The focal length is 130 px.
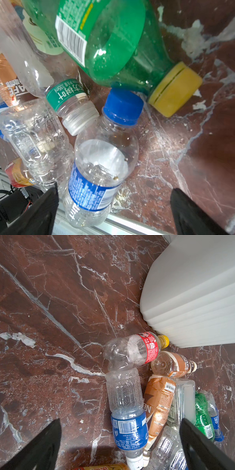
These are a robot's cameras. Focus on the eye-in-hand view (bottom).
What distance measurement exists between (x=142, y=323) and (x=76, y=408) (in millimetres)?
232

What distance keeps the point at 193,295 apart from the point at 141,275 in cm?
19.2

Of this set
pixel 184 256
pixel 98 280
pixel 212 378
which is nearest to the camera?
pixel 184 256

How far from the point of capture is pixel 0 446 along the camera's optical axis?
0.582ft

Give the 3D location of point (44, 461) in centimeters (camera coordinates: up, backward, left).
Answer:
(-6.2, -8.0, 4.4)

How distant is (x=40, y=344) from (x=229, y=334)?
33.5 cm

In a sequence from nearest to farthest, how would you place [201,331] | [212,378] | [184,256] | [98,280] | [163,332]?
[184,256]
[201,331]
[98,280]
[163,332]
[212,378]

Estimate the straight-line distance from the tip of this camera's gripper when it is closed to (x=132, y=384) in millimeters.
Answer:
129

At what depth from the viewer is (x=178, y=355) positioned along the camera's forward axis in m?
0.302

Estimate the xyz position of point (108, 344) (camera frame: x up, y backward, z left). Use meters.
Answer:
(0.013, -0.237, 0.016)

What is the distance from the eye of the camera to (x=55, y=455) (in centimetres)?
8.8

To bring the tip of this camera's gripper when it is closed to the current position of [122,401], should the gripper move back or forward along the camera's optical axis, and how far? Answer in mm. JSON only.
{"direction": "forward", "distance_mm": 124}

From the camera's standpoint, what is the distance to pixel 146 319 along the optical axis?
0.316 m

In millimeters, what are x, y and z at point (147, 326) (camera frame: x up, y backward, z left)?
(64, -342, -79)

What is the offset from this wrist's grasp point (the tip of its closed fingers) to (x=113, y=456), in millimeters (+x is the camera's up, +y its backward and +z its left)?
(-135, -160, 8)

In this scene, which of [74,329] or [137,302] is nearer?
[74,329]

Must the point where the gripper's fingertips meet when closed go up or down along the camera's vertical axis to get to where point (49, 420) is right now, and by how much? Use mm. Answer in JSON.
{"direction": "down", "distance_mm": 49}

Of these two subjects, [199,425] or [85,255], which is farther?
[199,425]

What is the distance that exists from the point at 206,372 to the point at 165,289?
36.1cm

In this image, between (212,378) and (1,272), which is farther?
(212,378)

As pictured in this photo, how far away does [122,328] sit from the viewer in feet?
0.988

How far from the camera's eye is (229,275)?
163mm

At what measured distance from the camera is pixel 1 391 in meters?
0.185

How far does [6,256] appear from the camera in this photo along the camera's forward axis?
0.680 feet

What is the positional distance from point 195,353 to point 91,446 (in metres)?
0.403

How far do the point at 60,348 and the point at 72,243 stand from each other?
0.657 ft

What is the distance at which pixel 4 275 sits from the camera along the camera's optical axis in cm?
20.3
